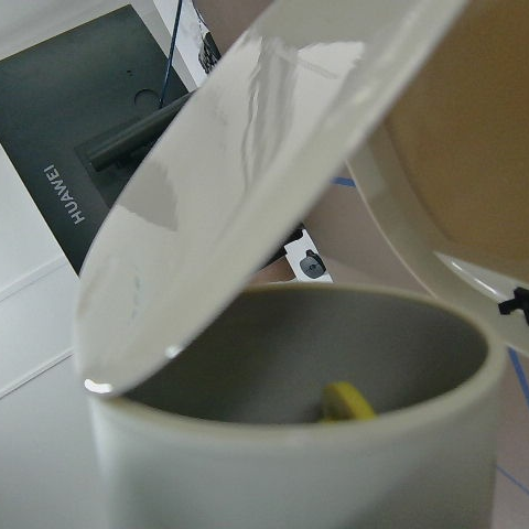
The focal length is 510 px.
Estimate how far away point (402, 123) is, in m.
0.19
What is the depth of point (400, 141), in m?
0.19
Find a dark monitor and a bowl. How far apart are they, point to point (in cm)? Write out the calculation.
Dark monitor: pixel (63, 165), depth ≈ 83.9 cm
Bowl: pixel (261, 165), depth ≈ 9.3 cm
Difference in the image plane ≈ 34.2 cm
Depth difference = 83.9 - 9.3 = 74.6 cm
Total distance = √(difference in the image plane² + depth difference²) = √(34.2² + 74.6²) = 82.1 cm
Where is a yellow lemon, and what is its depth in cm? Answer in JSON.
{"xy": [346, 401], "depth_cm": 12.7}
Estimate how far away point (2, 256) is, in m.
2.49
